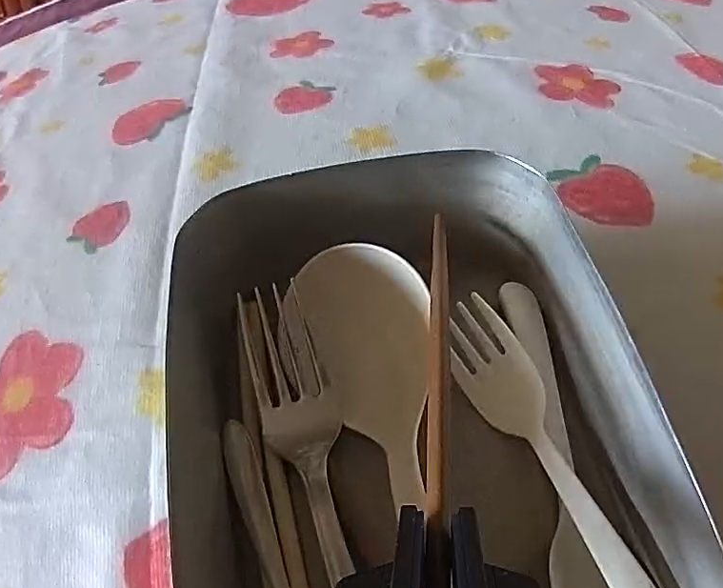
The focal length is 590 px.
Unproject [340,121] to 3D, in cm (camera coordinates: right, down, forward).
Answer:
(-1.3, -9.5, 31.4)

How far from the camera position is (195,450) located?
0.495 feet

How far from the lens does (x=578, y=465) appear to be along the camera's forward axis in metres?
0.173

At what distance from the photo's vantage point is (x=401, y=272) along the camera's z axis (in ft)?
0.613

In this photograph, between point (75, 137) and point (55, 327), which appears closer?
point (55, 327)

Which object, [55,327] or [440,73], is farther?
[440,73]

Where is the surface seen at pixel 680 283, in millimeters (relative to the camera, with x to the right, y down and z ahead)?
(133, -8, 221)

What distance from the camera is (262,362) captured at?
19.4 centimetres

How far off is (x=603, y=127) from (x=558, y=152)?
0.041 m

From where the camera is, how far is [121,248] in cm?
26.6

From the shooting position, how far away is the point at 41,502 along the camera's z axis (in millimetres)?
184

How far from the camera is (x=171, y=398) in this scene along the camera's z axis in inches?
5.64

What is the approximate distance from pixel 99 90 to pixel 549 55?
31.7cm

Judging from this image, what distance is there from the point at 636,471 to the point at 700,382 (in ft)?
0.231

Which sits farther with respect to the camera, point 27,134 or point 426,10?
point 426,10

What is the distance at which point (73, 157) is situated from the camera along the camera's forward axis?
329 mm

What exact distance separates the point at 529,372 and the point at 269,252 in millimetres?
99

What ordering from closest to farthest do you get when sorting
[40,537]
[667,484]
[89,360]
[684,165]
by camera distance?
[667,484], [40,537], [89,360], [684,165]

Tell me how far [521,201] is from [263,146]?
16.0 cm

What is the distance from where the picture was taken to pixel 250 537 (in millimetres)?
166

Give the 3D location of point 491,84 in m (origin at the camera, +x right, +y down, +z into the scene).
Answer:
(0.074, -0.128, 0.331)

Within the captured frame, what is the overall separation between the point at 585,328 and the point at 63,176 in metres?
0.300

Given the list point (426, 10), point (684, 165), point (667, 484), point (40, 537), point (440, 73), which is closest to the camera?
point (667, 484)
